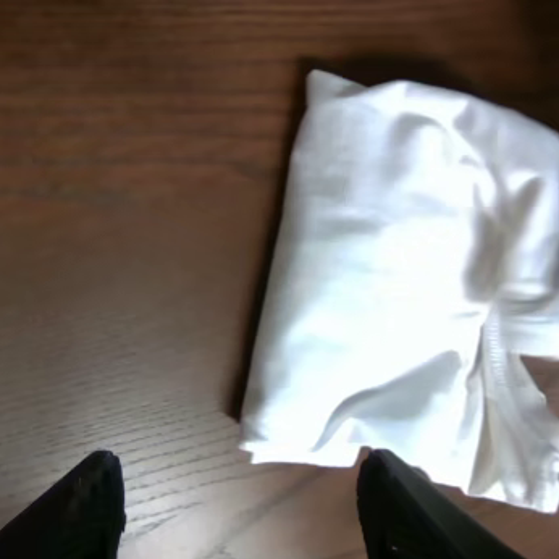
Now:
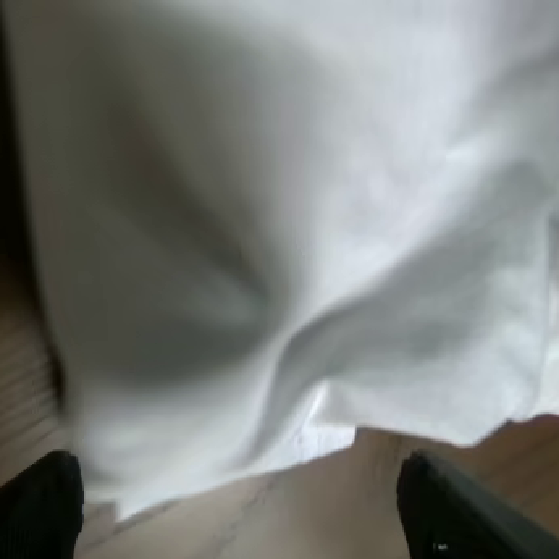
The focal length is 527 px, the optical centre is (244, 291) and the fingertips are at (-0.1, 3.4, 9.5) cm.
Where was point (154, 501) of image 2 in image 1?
[266, 460]
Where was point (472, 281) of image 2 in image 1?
[424, 393]
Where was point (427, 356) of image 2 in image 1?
[399, 419]
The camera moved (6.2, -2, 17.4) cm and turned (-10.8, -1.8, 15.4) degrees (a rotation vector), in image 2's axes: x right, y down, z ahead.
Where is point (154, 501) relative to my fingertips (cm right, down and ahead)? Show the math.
In image 1: (266, 460)
Lens distortion: small
Without the rotation = (266, 460) rotated by (10.8, 1.8, -15.4) degrees = (311, 344)
Disparity in x = 311 - 154 = 157 px
Pixels from centre = 311 - 244 = 67 px
Depth = (focal length * move right - pixels from centre * move ahead) / disparity = (527 * 6.2 - 67 * 17.4) / 157 = (3267.4 - 1165.8) / 157 = 2101.6 / 157 = 13.4 cm
Right of the camera = (x - centre x) * depth / focal length = (154 - 244) * 13.4 / 527 = -2.3 cm
Down from the camera = (y - centre y) * depth / focal length = (501 - 291) * 13.4 / 527 = 5.3 cm
From the fingertips = (right, down, depth) - fingertips = (-2.3, 5.3, 13.4) - (-0.1, 3.4, 9.5) = (-2.2, 1.9, 3.9) cm
Between the fingers? no
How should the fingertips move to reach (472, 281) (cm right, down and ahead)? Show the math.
In image 1: (424, 393)
Lens distortion: too large to triangulate
Estimated depth ~ 14.1 cm
Right of the camera = (x - centre x) * depth / focal length = (472 - 244) * 14.1 / 527 = 6.1 cm
Down from the camera = (y - centre y) * depth / focal length = (281 - 291) * 14.1 / 527 = -0.3 cm
From the fingertips = (right, down, depth) - fingertips = (6.1, -0.3, 14.1) - (-0.1, 3.4, 9.5) = (6.2, -3.7, 4.6) cm
Between the fingers? no
